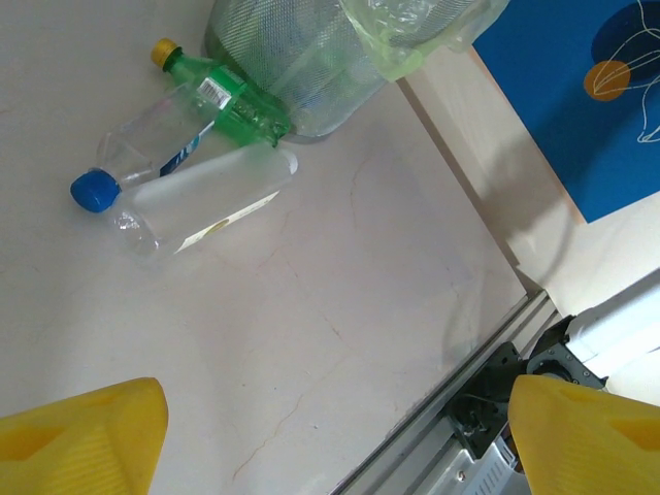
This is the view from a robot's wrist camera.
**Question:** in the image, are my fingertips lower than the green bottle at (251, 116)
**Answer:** Yes.

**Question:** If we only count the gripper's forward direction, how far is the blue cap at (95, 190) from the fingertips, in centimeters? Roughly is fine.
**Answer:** 23 cm.

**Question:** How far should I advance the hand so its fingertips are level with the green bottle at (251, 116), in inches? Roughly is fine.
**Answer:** 15 in.

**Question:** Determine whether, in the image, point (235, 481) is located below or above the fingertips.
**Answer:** Below.

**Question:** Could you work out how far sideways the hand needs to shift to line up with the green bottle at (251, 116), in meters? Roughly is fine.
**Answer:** Left by 0.09 m.

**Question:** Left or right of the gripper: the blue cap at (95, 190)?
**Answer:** Left.

